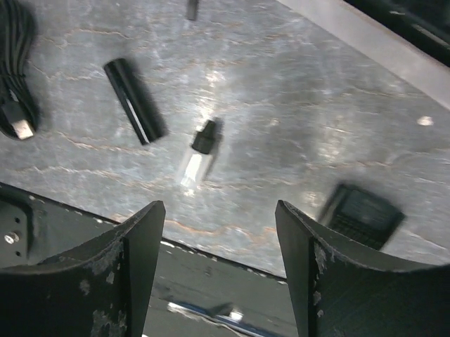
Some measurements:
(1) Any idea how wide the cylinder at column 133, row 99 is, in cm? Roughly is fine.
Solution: Looks like 2 centimeters.
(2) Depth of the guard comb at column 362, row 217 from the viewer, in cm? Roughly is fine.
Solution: The guard comb at column 362, row 217 sits about 20 centimeters away.
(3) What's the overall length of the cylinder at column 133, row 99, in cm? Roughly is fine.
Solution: 7 centimeters.
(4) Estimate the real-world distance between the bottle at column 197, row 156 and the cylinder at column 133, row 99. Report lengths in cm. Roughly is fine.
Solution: I'd say 6 centimeters.
